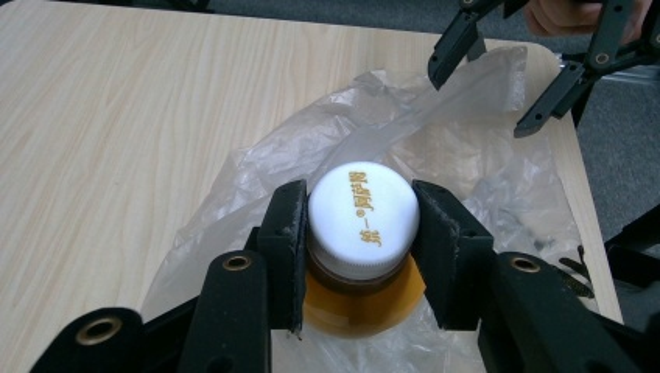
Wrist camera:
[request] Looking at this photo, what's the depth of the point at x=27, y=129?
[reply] 30.0 cm
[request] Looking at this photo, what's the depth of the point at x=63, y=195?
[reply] 27.3 cm
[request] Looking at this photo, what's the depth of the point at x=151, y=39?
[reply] 35.0 cm
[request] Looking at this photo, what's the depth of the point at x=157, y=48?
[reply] 34.4 cm
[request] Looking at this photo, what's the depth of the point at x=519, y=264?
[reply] 7.4 cm
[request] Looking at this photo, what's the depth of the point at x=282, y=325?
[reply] 8.0 cm
